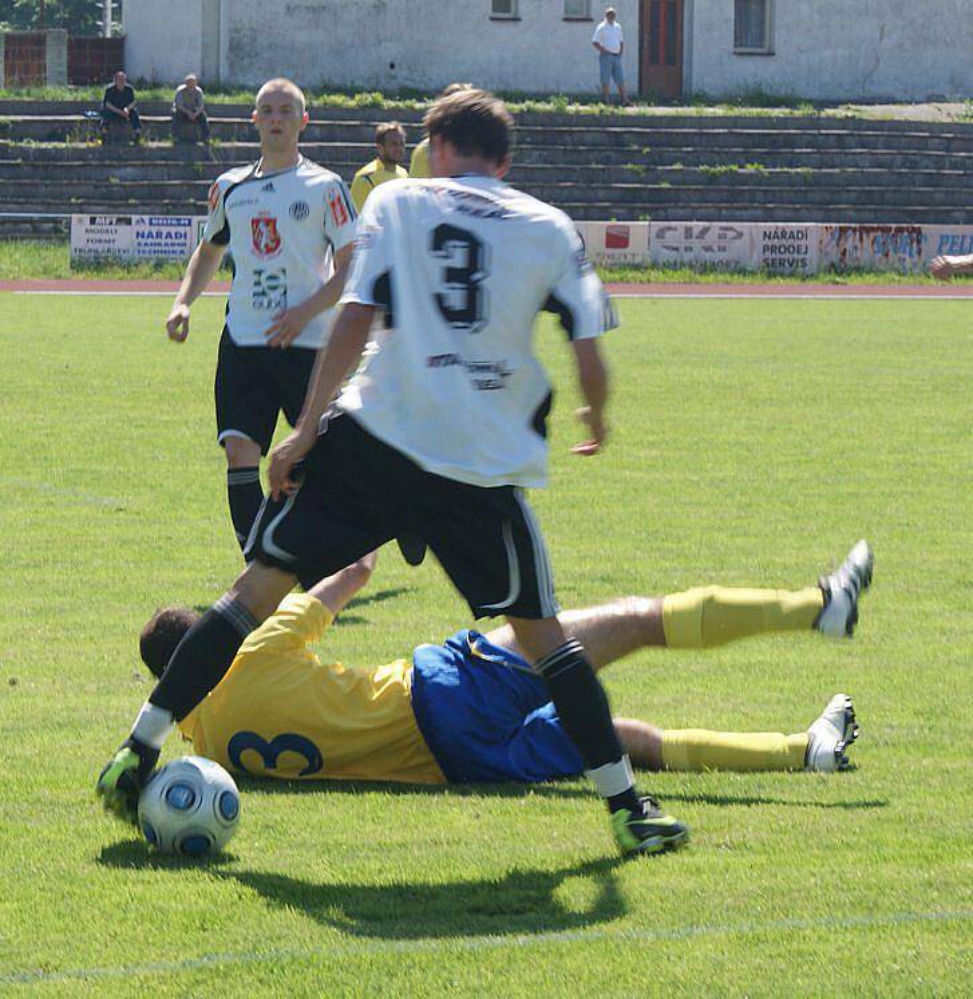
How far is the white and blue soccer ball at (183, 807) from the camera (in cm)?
913.3
